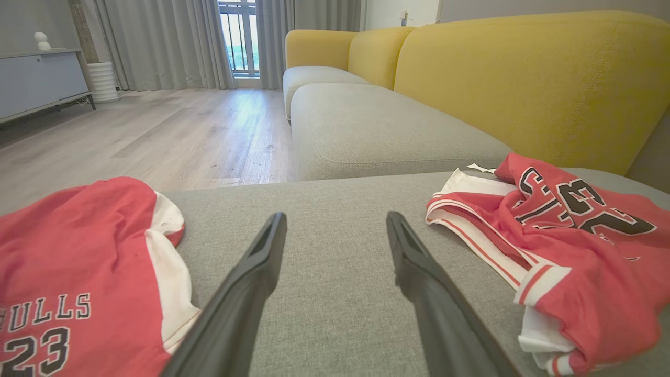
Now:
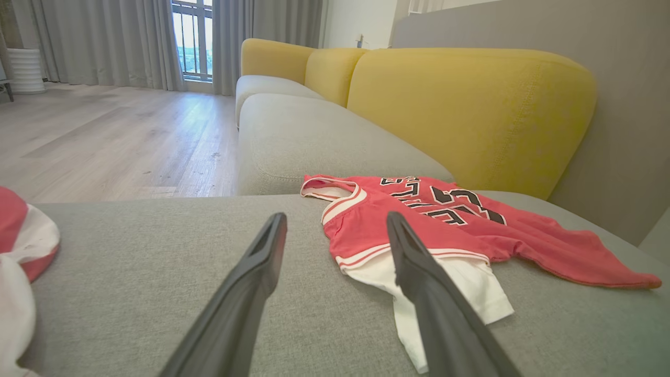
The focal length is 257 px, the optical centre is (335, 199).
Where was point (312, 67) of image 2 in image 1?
[355, 52]
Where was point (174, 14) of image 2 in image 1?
[221, 15]
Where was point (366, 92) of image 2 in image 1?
[414, 72]
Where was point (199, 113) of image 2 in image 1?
[250, 109]
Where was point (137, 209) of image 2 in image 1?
[233, 194]
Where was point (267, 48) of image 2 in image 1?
[310, 38]
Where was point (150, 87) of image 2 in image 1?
[205, 88]
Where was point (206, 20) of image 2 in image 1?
[250, 17]
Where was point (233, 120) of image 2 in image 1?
[282, 113]
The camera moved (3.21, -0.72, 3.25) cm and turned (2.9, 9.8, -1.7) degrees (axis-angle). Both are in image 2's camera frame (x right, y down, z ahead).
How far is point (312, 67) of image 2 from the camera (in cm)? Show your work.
Match in image 1: (355, 52)
Lens distortion: small
With the camera's turn undone = (355, 52) rotated by (-2.9, -9.8, 1.7) degrees = (315, 69)
Parallax in x = 315 - 312 = 3 px, too small to triangulate
Depth by eye ≈ 224.5 cm
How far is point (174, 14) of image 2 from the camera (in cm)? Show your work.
Match in image 1: (221, 15)
Lens distortion: too large to triangulate
Depth by eye ≈ 275.0 cm
